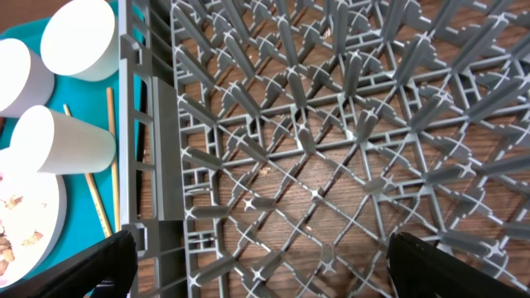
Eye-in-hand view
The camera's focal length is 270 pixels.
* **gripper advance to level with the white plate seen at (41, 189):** 9.2 inches
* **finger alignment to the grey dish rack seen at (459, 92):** Right: 7.6 inches; up: 0.5 inches
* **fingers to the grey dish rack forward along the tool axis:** 7.6 inches
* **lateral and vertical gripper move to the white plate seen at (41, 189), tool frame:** Left: 12.0 inches; down: 5.2 inches
